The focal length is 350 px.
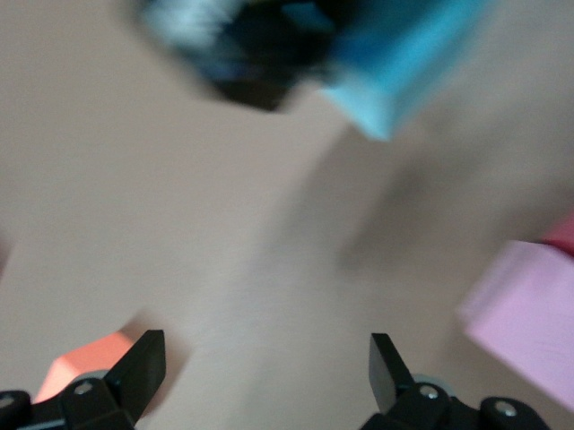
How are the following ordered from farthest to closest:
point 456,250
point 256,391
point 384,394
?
1. point 256,391
2. point 456,250
3. point 384,394

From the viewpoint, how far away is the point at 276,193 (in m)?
0.272

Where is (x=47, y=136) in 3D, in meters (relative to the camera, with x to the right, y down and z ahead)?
(-0.238, -0.081, 0.339)

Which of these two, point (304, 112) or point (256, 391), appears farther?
point (256, 391)

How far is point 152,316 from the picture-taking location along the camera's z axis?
1.016 ft

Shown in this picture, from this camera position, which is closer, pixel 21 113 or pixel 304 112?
pixel 304 112

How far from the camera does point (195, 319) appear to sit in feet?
0.974

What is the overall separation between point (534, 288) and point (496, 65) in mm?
143

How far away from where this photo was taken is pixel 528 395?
22.5cm

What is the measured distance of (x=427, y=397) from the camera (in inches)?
4.01

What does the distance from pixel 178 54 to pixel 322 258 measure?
0.180 meters

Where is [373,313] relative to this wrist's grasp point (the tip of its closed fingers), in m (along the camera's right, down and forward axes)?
(0.071, 0.007, 0.088)

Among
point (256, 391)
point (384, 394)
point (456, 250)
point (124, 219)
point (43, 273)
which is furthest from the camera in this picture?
point (43, 273)

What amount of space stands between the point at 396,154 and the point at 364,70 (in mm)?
120

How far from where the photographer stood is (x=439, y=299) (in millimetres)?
239

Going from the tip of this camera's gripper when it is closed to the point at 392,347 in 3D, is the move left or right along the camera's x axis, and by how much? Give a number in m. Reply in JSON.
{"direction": "right", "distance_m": 0.050}

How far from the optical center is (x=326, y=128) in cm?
25.8

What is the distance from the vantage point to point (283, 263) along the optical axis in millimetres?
272

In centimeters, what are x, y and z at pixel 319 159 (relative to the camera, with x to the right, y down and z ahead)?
(2.2, -4.4, 26.0)

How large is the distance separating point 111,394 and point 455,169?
22.7 cm

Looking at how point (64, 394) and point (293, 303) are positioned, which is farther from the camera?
point (293, 303)

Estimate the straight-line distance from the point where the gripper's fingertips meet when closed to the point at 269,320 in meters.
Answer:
0.114

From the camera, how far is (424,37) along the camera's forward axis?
0.440ft

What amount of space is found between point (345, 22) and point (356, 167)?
0.447ft

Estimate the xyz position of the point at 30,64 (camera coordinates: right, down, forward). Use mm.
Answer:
(-258, -153, 342)

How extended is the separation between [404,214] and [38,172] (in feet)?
1.144

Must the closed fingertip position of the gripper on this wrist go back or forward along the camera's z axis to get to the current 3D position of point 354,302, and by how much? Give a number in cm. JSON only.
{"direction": "forward", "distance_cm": 9.2}
